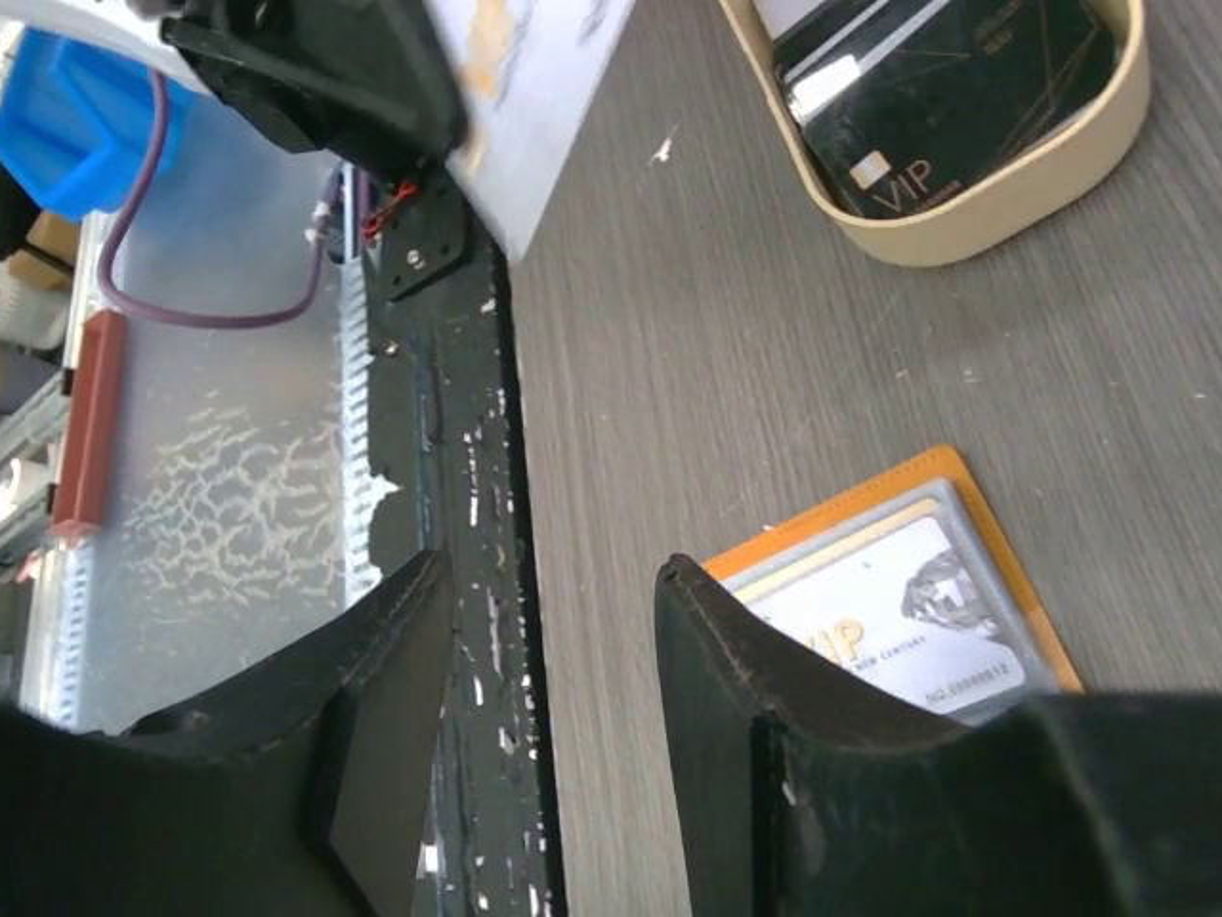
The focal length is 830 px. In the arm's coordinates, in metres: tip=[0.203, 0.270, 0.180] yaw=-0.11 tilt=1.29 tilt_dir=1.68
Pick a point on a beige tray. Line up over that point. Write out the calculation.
Beige tray: pixel (927, 239)
Spot straight below the gripper: (857, 655)
Error right in the picture ≈ 0.049 m
Error up in the picture ≈ 0.125 m
Picture right, in the arm's axes = (cos(yaw), sin(yaw)) = (cos(-0.11), sin(-0.11)) = (0.994, -0.110)
Picture up, in the arm's axes = (-sin(yaw), cos(yaw)) = (0.110, 0.994)
Move = error right × picture right + error up × picture up = 0.049 × (0.994, -0.110) + 0.125 × (0.110, 0.994) = (0.062, 0.119) m
New position = tip + move = (0.203, 0.270) + (0.062, 0.119) = (0.265, 0.389) m
Distance to move = √(0.062² + 0.119²) = 0.134 m
Lined up before moving (within 0.02 m)? 0.134 ≥ 0.02, so no
